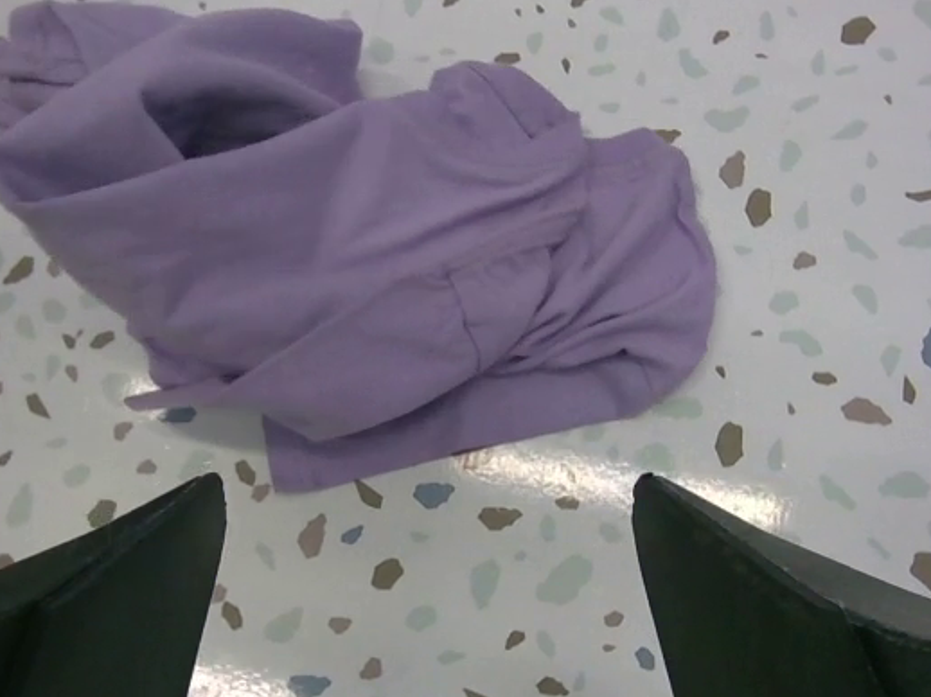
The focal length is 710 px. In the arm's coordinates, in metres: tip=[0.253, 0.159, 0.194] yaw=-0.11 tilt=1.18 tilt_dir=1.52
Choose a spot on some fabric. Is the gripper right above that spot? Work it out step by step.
Fabric: at (416, 277)
Going straight down, the gripper lands at: (486, 565)
Gap right in the picture: about -0.022 m
Gap up in the picture: about 0.112 m
Picture right, in the arm's axes = (cos(yaw), sin(yaw)) = (cos(-0.11), sin(-0.11)) = (0.994, -0.110)
Picture up, in the arm's axes = (-sin(yaw), cos(yaw)) = (0.110, 0.994)
Move = gap right * picture right + gap up * picture up = -0.022 * (0.994, -0.110) + 0.112 * (0.110, 0.994) = (-0.010, 0.114) m
Target = tip + move = (0.253, 0.159) + (-0.010, 0.114) = (0.243, 0.273) m
Distance to move = sqrt((-0.010)^2 + 0.114^2) = 0.114 m
Lined up (within 0.02 m)? 0.114 >= 0.02, so no
